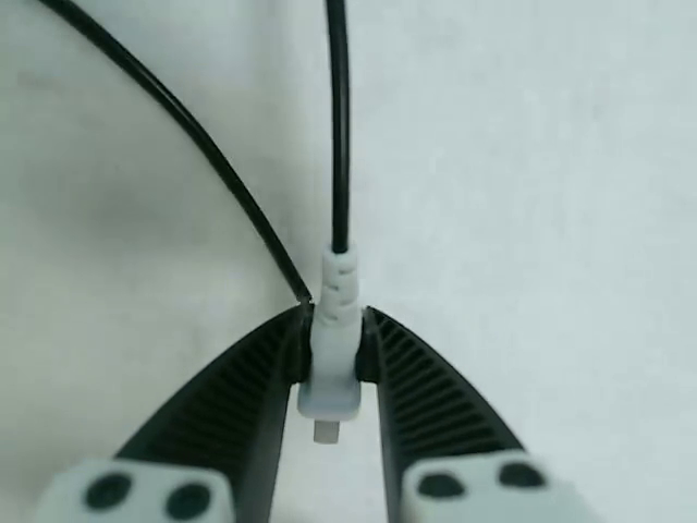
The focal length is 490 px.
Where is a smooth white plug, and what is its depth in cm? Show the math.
Pixel: (330, 397)
Edge pixels: (310, 343), (358, 344)
Span in pixels = √((358 − 310)² + (344 − 343)²) = 48 px
Actual span ≈ 1.2 cm
Depth = focal length × actual span / span in pixels = 490 × 1.2 / 48 = 12.2 cm
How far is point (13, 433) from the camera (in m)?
0.175
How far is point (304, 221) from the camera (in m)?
0.128
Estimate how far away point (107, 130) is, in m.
0.118
